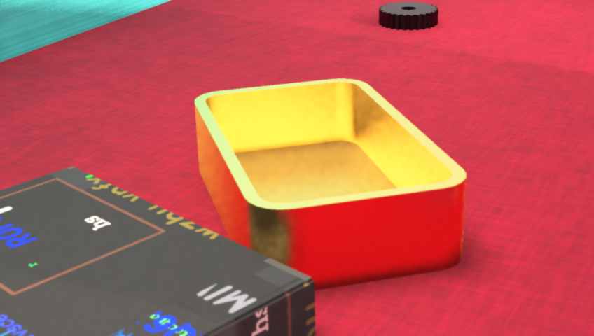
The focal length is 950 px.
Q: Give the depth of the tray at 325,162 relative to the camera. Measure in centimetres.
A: 39.9 cm
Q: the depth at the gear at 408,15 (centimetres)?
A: 60.3 cm
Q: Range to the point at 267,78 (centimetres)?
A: 51.9 cm
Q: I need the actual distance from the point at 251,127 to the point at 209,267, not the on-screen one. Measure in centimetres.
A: 13.3 cm
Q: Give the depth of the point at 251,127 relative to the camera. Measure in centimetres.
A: 40.8 cm
